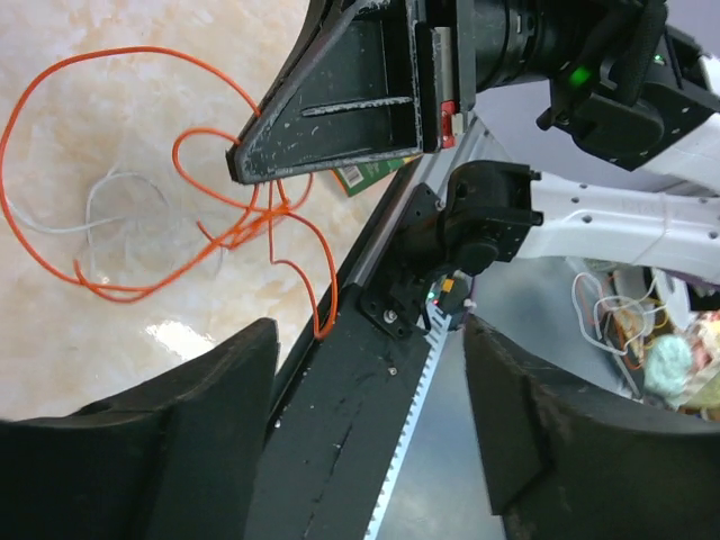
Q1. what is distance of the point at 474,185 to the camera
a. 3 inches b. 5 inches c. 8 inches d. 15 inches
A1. d. 15 inches

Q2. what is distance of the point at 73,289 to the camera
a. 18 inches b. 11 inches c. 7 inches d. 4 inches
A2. b. 11 inches

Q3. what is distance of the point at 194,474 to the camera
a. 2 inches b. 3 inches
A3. b. 3 inches

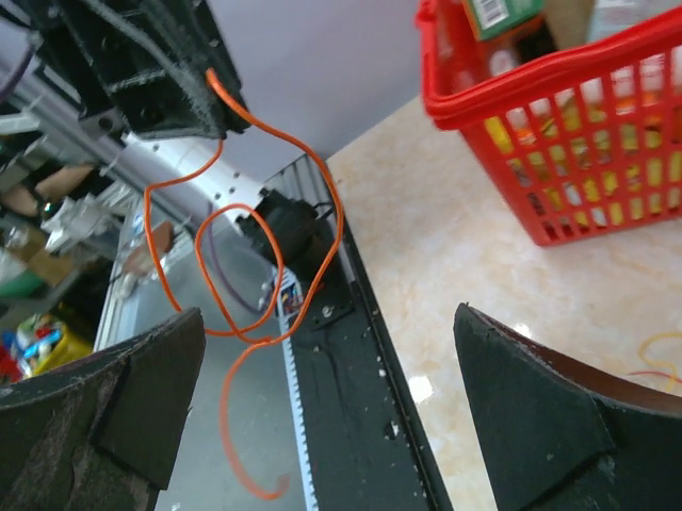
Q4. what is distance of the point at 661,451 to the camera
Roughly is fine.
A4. 2 inches

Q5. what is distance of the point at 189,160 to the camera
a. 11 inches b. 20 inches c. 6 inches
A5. b. 20 inches

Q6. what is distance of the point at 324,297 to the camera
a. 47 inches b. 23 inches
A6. b. 23 inches

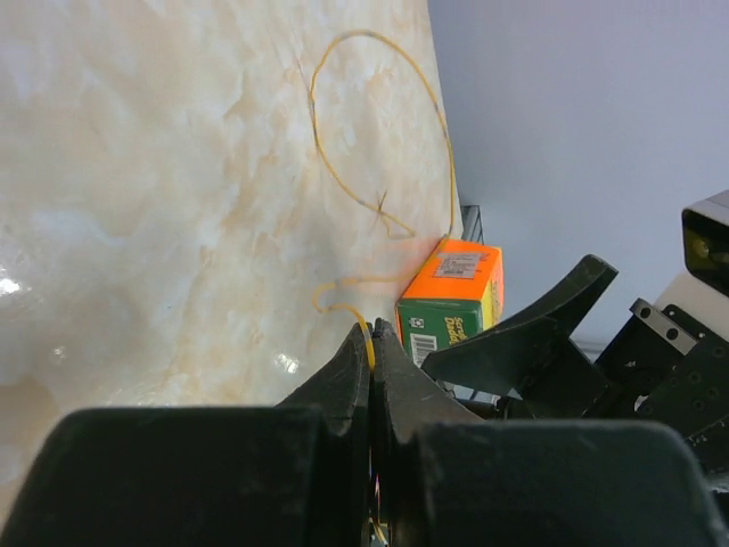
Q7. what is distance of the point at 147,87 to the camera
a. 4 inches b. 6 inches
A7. b. 6 inches

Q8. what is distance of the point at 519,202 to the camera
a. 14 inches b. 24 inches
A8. b. 24 inches

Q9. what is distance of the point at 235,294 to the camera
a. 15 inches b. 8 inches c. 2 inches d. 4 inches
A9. b. 8 inches

